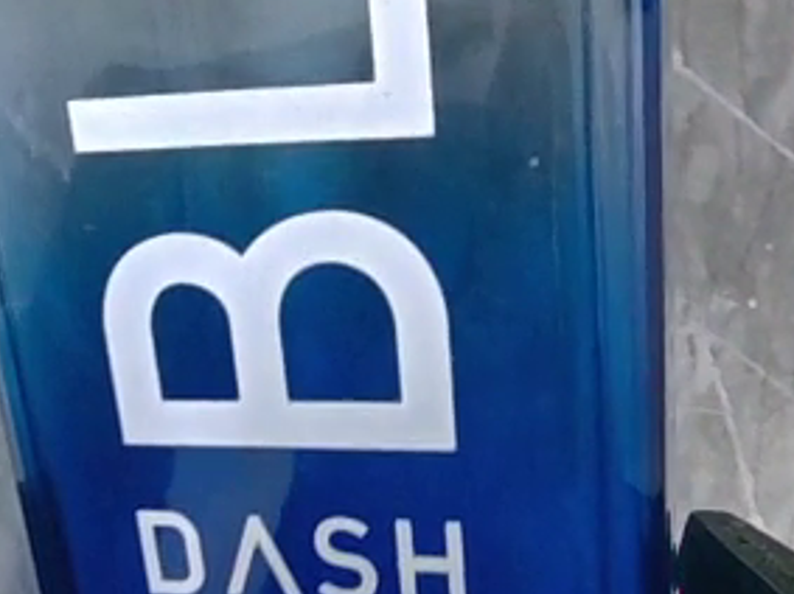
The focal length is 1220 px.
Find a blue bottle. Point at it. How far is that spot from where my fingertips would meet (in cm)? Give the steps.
Where the fingertips would meet: at (322, 540), depth ≈ 14.9 cm
Blue bottle: at (293, 57), depth ≈ 9.2 cm
Forward = object depth − fingertip depth = 9.2 − 14.9 = -5.7 cm
Right of the fingertips ≈ 0.0 cm
Down from the fingertips ≈ -4.4 cm
Straight-line distance = √(forward² + right² + down²) = √((-5.7)² + 0.0² + (-4.4)²) = 7.2 cm
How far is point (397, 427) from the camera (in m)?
0.103
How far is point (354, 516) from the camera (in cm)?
10.7
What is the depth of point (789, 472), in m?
0.226
